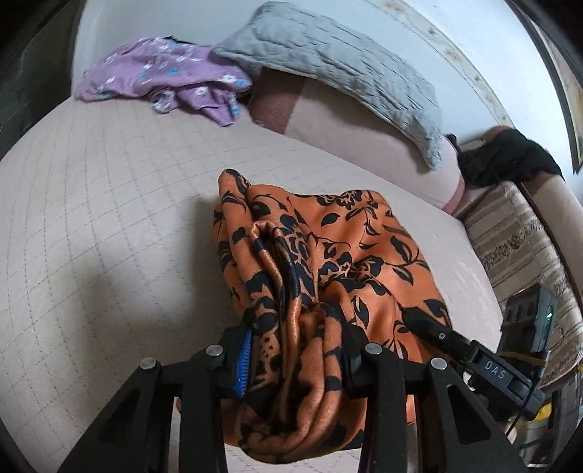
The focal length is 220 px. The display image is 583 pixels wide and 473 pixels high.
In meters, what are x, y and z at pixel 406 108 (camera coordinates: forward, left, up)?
(0.398, -0.273, 0.334)

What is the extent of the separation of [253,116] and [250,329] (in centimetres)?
52.6

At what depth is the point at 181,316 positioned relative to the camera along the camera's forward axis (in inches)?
6.86

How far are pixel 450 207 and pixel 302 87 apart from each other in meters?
0.682

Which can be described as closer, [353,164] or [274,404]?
[274,404]

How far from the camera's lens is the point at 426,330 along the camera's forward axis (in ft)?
0.488

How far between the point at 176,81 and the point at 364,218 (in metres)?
0.405

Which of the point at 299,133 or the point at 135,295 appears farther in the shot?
the point at 299,133

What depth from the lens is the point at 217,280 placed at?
0.209 metres

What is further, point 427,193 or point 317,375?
point 427,193

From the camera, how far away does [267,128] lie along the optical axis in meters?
0.478

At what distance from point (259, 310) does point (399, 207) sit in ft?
1.656

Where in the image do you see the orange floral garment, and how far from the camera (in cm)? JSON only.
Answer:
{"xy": [328, 255], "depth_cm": 16.5}

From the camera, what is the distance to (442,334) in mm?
138

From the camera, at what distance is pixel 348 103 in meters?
0.438

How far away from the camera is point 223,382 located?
0.215ft

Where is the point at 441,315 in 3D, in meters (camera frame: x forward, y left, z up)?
(0.166, -0.139, -0.061)

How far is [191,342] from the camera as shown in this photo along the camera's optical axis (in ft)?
0.543
